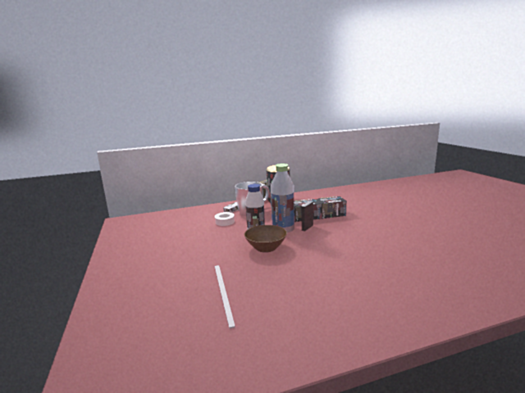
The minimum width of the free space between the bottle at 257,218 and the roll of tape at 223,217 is 6.3 cm.
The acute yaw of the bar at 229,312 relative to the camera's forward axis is 14 degrees.
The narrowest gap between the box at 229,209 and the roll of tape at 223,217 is 3.6 cm.
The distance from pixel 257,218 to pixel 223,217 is 15.0 cm.
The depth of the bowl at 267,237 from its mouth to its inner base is 3.4 cm.
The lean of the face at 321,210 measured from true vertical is 0 degrees.
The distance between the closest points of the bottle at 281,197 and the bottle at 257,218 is 1.8 cm.
